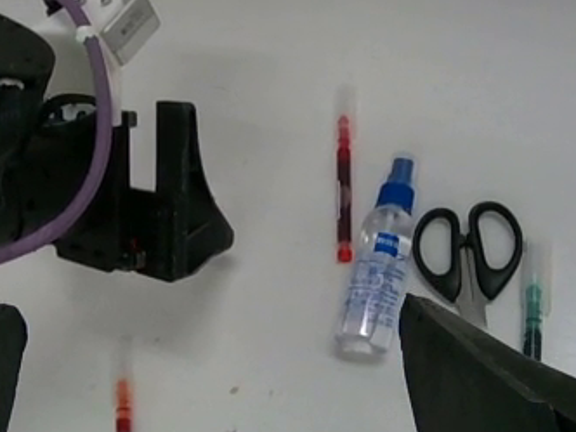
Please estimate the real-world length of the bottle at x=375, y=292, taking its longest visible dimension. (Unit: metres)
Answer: 0.132
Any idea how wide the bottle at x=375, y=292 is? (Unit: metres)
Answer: 0.031
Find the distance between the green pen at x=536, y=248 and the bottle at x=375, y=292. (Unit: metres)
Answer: 0.100
